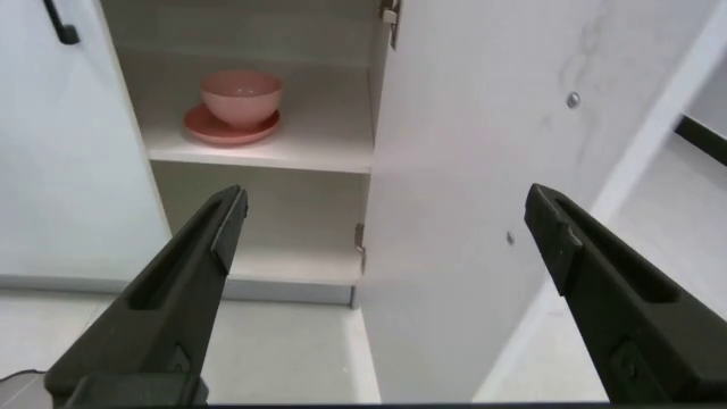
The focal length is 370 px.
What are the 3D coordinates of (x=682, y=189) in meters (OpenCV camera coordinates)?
(1.229, -0.066, 1.433)

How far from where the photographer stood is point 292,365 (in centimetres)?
77.2

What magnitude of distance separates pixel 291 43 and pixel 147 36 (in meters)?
0.37

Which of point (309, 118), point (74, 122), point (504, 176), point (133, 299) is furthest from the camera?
point (309, 118)

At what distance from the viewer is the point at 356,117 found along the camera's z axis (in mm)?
761

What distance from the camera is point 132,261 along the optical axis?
2.394 ft

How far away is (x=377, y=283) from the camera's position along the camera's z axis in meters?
0.65

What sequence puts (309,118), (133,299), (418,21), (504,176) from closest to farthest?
(133,299), (504,176), (418,21), (309,118)

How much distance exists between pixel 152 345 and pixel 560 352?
0.98 metres

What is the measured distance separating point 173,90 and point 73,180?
27.2cm

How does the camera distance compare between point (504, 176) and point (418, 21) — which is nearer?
point (504, 176)

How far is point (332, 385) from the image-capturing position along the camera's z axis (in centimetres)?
74.9

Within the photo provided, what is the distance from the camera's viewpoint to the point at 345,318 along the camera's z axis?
0.86 m

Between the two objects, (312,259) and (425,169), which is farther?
(312,259)

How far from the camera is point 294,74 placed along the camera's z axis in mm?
900

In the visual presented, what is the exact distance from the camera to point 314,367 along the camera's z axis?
773 mm

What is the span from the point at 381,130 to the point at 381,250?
0.633 ft

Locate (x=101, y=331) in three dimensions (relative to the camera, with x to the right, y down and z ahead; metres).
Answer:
(-0.048, 0.023, 0.068)

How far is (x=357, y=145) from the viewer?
0.67m

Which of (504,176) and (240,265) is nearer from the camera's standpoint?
(504,176)

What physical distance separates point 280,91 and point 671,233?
1.37 m

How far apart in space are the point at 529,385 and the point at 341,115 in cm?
69.6

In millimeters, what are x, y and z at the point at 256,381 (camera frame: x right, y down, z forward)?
(-214, 350, 742)
